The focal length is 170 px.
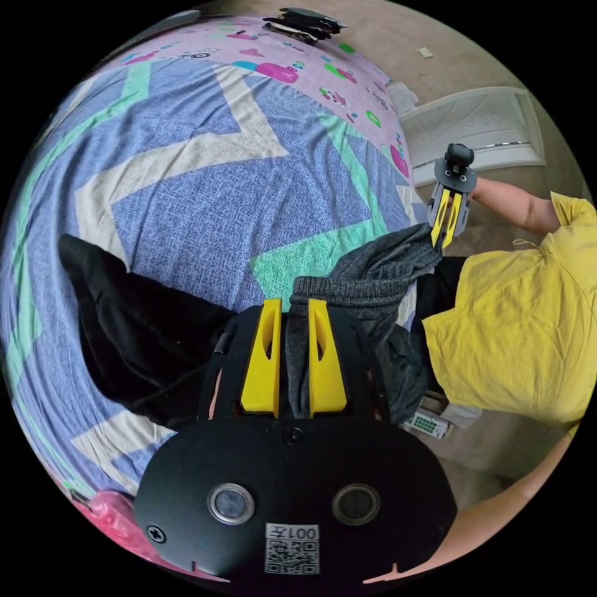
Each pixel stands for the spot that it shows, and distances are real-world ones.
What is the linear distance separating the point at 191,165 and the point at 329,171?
0.172m

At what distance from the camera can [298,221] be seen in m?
0.179

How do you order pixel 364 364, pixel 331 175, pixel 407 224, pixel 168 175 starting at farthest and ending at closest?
pixel 407 224, pixel 331 175, pixel 168 175, pixel 364 364

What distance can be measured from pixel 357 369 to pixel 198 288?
0.135 meters

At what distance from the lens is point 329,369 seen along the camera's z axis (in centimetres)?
7.6

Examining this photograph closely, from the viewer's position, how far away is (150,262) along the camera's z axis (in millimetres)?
111

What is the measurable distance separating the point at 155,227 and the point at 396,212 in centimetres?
36.8

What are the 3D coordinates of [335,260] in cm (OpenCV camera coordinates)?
(4.2, -5.1, 20.4)

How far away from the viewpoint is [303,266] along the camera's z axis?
0.184m

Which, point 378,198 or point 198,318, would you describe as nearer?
point 198,318

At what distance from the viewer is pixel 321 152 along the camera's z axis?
0.626 feet

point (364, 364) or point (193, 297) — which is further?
point (193, 297)

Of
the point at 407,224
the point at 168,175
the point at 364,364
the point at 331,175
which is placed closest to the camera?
the point at 364,364

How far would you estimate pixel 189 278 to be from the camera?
13.0 cm

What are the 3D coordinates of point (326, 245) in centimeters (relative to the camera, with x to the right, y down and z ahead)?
(3.0, -6.7, 19.8)

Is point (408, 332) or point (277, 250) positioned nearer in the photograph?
point (277, 250)

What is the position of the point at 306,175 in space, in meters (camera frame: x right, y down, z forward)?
(0.007, -0.156, 0.181)

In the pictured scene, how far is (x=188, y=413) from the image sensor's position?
4.07 inches

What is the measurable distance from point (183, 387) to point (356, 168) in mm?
349

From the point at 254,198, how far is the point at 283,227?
4.2 centimetres

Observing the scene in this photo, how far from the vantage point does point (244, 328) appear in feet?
0.307

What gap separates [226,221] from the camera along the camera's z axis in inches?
5.58
